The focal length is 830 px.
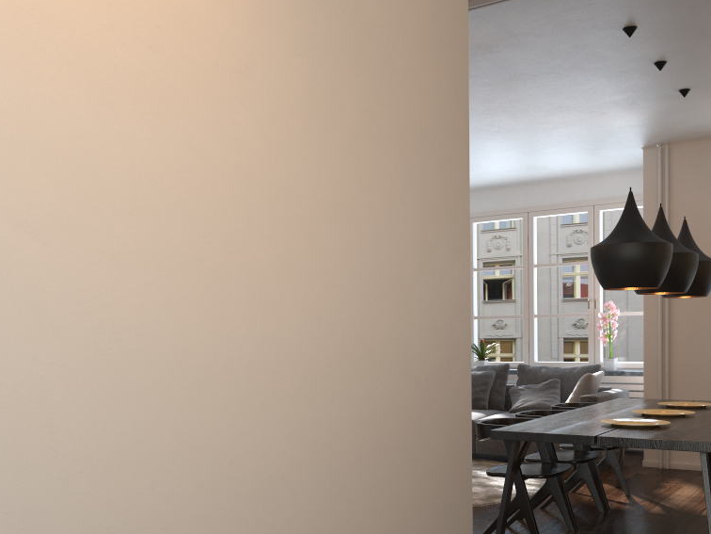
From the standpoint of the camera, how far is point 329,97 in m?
2.13

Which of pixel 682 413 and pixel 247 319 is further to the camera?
pixel 682 413

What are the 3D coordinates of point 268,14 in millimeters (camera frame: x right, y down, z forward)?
(-197, -562, 1937)

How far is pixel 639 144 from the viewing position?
24.4 ft

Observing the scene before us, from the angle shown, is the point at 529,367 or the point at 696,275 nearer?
the point at 696,275

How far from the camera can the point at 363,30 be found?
229 centimetres

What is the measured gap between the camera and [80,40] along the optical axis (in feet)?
4.82

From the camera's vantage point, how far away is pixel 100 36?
1509 mm

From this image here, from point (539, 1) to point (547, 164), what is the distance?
4.04m

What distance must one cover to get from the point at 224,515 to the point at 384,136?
116 centimetres

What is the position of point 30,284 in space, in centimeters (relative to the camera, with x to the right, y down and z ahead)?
(-53, 3, 134)

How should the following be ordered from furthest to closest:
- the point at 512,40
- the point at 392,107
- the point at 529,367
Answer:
the point at 529,367, the point at 512,40, the point at 392,107

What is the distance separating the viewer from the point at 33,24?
1388 millimetres

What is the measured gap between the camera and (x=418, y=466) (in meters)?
2.43

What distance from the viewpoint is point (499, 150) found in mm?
7518

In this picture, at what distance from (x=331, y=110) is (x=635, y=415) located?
3.62 m

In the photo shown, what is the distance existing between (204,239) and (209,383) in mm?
295

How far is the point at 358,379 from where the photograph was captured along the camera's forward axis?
7.14 ft

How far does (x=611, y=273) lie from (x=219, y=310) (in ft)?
10.4

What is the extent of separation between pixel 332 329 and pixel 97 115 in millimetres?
834

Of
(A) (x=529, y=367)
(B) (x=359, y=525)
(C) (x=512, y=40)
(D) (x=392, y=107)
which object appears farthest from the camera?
(A) (x=529, y=367)

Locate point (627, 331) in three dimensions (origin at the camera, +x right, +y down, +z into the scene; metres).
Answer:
(19.37, 4.69, 60.29)

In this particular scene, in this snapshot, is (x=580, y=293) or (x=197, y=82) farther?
(x=580, y=293)
